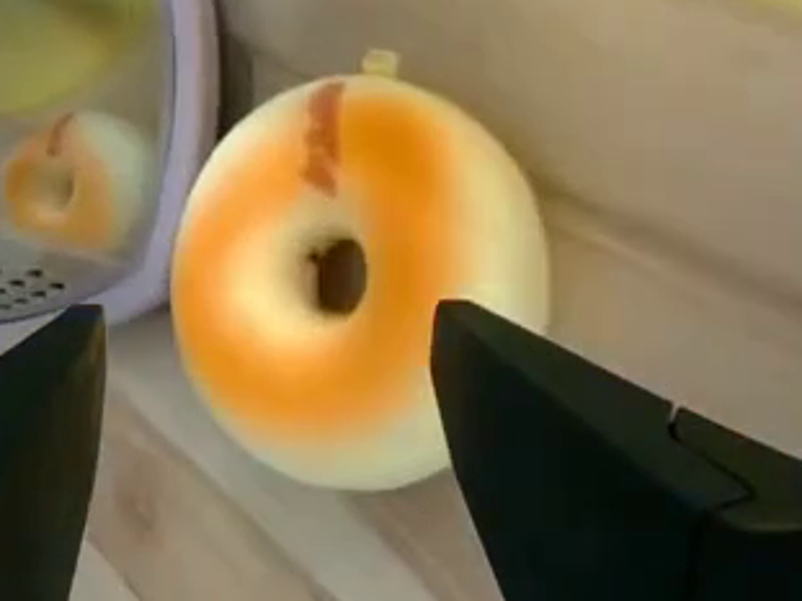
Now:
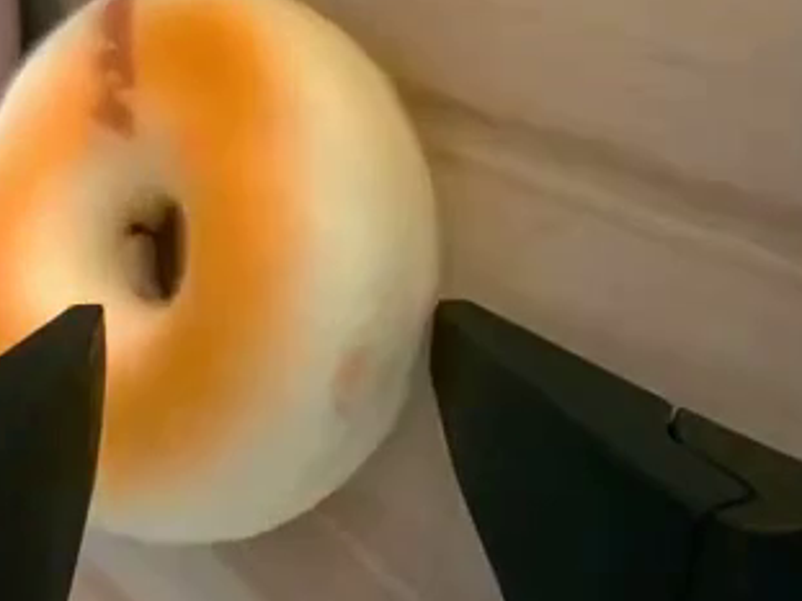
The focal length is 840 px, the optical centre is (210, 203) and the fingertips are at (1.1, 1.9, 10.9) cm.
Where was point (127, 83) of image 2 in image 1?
[331, 156]
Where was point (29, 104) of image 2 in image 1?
[246, 160]
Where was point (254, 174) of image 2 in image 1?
[426, 233]
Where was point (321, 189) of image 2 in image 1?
[477, 250]
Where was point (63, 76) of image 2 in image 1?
[277, 143]
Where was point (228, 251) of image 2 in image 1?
[401, 286]
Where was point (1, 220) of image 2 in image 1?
[215, 244]
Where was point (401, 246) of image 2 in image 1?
[528, 295]
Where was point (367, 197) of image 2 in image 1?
[509, 259]
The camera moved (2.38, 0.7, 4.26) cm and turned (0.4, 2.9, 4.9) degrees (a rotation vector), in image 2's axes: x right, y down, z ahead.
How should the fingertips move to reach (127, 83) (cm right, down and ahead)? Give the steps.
Match in image 1: (331, 156)
Lens distortion: small
Without the rotation = (331, 156) rotated by (-0.4, -2.9, -4.9) degrees = (284, 154)
Disparity in x = 284 - 127 = 157 px
Pixels from centre = 284 - 210 = 74 px
Depth = (focal length × move right - pixels from centre × move ahead) / disparity = (840 × 2.38 - 74 × 4.26) / 157 = (1999.2 - 315.24) / 157 = 1683.96 / 157 = 10.7 cm
Right of the camera = (x - centre x) × depth / focal length = (127 - 210) × 10.7 / 840 = -1.1 cm
Down from the camera = (y - centre y) × depth / focal length = (83 - 203) × 10.7 / 840 = -1.5 cm
Offset = (right, down, depth) - fingertips = (-1.1, -1.5, 10.7) - (1.1, 1.9, 10.9) = (-2.2, -3.4, -0.2) cm
Between the fingers? no
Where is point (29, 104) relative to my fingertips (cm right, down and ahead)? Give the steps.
Match in image 1: (246, 160)
Lens distortion: small
Without the rotation = (246, 160) rotated by (-0.4, -2.9, -4.9) degrees = (200, 165)
Disparity in x = 200 - 29 = 171 px
Pixels from centre = 200 - 210 = -10 px
Depth = (focal length × move right - pixels from centre × move ahead) / disparity = (840 × 2.38 - (-10) × 4.26) / 171 = (1999.2 - (-42.6)) / 171 = 2041.8 / 171 = 11.9 cm
Right of the camera = (x - centre x) × depth / focal length = (29 - 210) × 11.9 / 840 = -2.6 cm
Down from the camera = (y - centre y) × depth / focal length = (104 - 203) × 11.9 / 840 = -1.4 cm
Offset = (right, down, depth) - fingertips = (-2.6, -1.4, 11.9) - (1.1, 1.9, 10.9) = (-3.7, -3.3, 1.0) cm
Between the fingers? no
